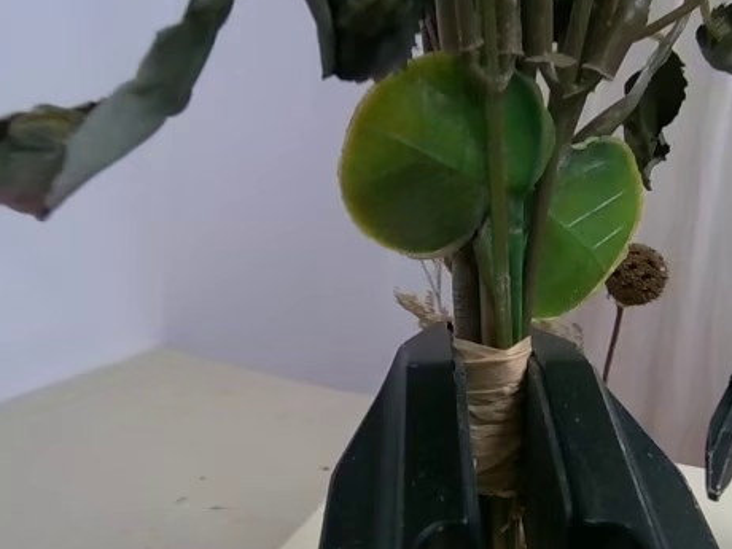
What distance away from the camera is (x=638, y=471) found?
0.06 m

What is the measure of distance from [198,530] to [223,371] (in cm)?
37.8

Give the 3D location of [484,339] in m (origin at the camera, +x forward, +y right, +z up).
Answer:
(0.081, 0.015, -0.009)

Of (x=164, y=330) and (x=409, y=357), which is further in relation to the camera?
(x=164, y=330)

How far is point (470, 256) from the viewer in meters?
0.08

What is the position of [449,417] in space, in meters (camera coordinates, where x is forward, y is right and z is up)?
(0.069, 0.009, -0.016)

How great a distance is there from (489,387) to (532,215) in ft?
0.07

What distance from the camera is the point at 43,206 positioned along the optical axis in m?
0.09

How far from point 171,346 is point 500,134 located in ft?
2.96

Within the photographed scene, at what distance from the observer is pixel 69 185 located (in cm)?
8.7

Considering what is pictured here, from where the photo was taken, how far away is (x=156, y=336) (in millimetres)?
892

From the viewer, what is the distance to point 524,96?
76 mm

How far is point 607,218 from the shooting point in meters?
0.09

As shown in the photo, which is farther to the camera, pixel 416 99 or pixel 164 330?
pixel 164 330

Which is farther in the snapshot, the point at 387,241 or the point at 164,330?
the point at 164,330

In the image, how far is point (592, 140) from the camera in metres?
0.09

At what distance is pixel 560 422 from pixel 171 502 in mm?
530

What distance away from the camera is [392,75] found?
77 millimetres

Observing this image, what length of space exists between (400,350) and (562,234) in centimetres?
2.6

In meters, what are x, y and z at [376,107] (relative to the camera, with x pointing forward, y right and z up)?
(0.078, 0.001, 0.020)
